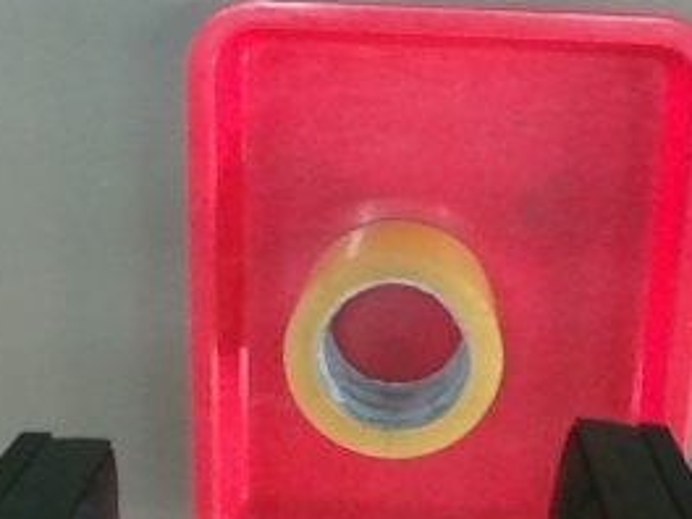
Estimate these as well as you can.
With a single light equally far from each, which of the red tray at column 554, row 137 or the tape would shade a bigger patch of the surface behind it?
the red tray

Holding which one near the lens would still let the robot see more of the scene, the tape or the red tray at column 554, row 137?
the tape

